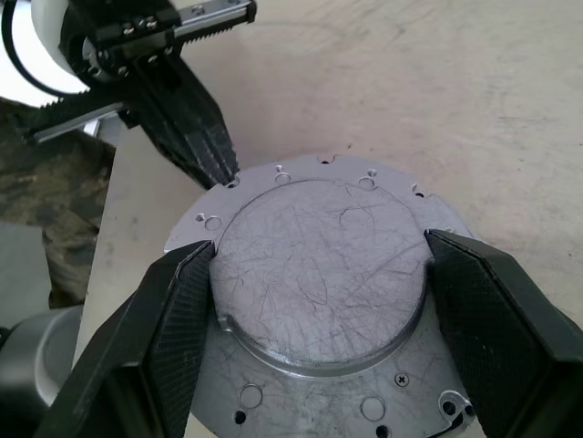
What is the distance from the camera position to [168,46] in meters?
0.145

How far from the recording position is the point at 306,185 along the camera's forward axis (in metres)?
0.109

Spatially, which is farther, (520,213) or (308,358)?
(520,213)

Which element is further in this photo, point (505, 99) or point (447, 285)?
point (505, 99)

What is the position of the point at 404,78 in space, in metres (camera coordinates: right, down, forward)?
(0.069, -0.084, 0.211)

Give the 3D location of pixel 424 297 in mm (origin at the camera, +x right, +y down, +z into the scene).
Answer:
(34, 19, 89)

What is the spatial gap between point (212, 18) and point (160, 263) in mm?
126

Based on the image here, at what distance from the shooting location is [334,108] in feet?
0.703

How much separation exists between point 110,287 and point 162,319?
138 mm

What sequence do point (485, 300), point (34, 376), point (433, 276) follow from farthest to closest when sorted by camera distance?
point (34, 376) > point (433, 276) > point (485, 300)

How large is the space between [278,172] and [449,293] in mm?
61

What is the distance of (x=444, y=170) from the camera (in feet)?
0.569

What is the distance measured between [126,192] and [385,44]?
0.609 feet

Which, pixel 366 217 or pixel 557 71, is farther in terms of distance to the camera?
pixel 557 71

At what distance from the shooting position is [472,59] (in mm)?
201

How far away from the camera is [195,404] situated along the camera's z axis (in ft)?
0.267

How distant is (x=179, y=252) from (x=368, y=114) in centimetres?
15.4

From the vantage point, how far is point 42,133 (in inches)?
5.90

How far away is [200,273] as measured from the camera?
0.087 meters

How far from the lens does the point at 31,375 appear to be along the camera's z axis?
0.928ft

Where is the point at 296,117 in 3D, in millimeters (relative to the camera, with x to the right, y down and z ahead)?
(5, -62, 217)

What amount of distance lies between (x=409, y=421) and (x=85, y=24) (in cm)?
16.3

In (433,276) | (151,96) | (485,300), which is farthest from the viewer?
(151,96)
